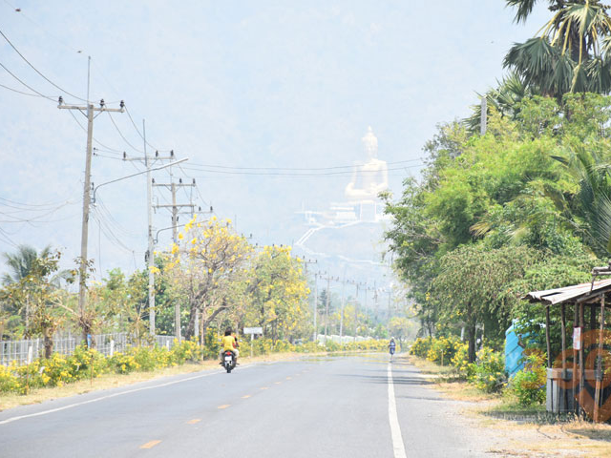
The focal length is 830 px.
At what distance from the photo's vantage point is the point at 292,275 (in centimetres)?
7077

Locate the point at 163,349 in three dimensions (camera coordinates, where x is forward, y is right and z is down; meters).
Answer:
(40.22, -6.83, 5.82)

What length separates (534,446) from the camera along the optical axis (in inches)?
497

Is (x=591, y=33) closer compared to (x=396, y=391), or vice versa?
(x=396, y=391)

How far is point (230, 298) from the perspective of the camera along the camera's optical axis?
52.9 m

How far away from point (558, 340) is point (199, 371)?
73.5 ft

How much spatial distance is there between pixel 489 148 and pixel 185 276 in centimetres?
2260

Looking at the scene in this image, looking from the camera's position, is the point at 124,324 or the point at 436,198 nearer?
the point at 436,198

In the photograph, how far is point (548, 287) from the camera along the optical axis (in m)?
21.3

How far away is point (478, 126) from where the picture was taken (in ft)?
143

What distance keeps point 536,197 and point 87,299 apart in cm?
1903

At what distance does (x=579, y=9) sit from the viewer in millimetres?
37800

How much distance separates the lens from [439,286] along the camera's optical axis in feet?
92.4

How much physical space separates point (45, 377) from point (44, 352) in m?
5.06

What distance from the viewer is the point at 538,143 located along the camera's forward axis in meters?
31.0

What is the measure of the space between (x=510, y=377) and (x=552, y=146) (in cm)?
1162

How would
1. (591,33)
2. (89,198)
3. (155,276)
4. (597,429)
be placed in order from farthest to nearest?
(155,276) > (591,33) > (89,198) > (597,429)

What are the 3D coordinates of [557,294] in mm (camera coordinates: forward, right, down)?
(16962, 5147, 1338)

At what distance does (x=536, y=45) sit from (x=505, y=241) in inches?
546

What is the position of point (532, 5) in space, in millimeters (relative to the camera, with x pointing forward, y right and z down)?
(39791, 10879, -10742)

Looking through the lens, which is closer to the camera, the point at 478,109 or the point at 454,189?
the point at 454,189

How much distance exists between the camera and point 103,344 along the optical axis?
40.8m

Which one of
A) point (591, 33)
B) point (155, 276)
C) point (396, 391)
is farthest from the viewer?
point (155, 276)
